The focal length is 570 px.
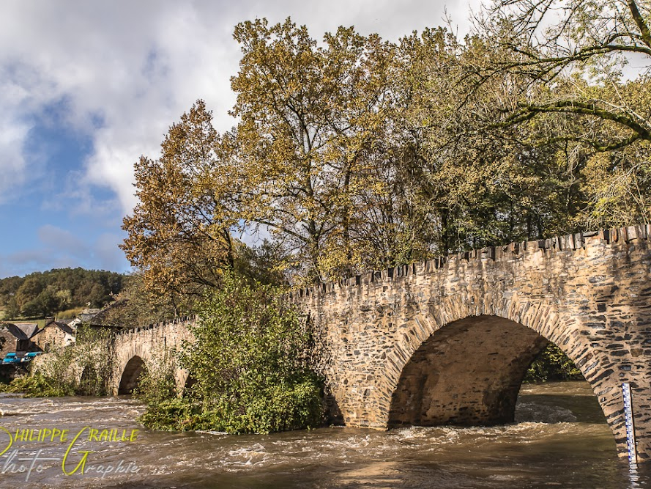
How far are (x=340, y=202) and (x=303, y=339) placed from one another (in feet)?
17.3

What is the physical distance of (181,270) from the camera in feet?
72.0

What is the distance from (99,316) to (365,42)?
3375cm

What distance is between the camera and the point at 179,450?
10.6 meters

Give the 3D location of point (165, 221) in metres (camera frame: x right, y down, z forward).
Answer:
(-6.09, -0.87, 22.03)

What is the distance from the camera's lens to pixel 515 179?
17.2 m

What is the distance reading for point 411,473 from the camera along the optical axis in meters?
8.01

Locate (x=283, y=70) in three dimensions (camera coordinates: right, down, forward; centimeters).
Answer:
(-139, -580, 1918)

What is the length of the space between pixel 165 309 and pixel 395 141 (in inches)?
743

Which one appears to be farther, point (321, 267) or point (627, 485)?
point (321, 267)

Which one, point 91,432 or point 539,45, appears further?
point 91,432

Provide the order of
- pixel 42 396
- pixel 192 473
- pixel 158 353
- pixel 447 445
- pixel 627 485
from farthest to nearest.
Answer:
pixel 42 396, pixel 158 353, pixel 447 445, pixel 192 473, pixel 627 485

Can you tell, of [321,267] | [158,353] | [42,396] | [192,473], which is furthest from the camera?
[42,396]

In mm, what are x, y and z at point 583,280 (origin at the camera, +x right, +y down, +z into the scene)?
(3736, 518, 8199)

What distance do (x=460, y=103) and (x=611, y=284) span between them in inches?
165

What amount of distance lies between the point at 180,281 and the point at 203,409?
31.5 feet

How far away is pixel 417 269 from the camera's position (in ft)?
35.7

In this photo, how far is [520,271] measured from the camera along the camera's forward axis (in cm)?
908

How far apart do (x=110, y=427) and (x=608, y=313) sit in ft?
40.0

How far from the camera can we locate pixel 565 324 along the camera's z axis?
8376 mm

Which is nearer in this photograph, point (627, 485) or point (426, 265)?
point (627, 485)

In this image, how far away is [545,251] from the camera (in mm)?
8785

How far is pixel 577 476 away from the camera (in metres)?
7.47
